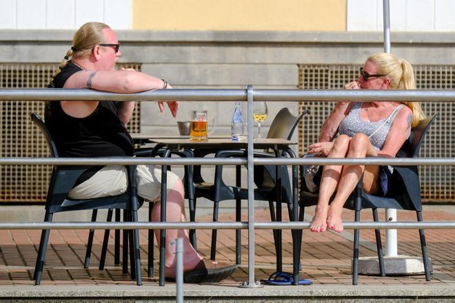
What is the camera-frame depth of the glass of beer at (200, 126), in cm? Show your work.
Opposite edges: (199, 110), (199, 141)
Actual size across the line of sight ≈ 20.2 cm
Size in the image = 141 − 110 = 31 px
Focal length ≈ 2000 px
Distance from the camera = focal length × actual size / size in the image = 2000 × 20.2 / 31 = 1303.2 cm
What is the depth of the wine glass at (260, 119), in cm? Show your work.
Opposite edges: (260, 101), (260, 140)
Actual size across the line of sight ≈ 27.5 cm
Size in the image = 140 − 101 = 39 px
Distance from the camera = focal length × actual size / size in the image = 2000 × 27.5 / 39 = 1410.3 cm
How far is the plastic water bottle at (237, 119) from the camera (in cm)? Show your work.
Opposite edges: (237, 102), (237, 141)
Actual size across the line of sight ≈ 26.8 cm
Size in the image = 141 − 102 = 39 px
Distance from the camera = focal length × actual size / size in the image = 2000 × 26.8 / 39 = 1374.4 cm
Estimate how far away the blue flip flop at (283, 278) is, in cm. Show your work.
Opposite edges: (261, 280), (312, 282)
Actual size across the line of sight ≈ 30.5 cm
Size in the image = √((312 − 261)² + (282 − 280)²) = 51 px
Distance from the camera = focal length × actual size / size in the image = 2000 × 30.5 / 51 = 1196.1 cm
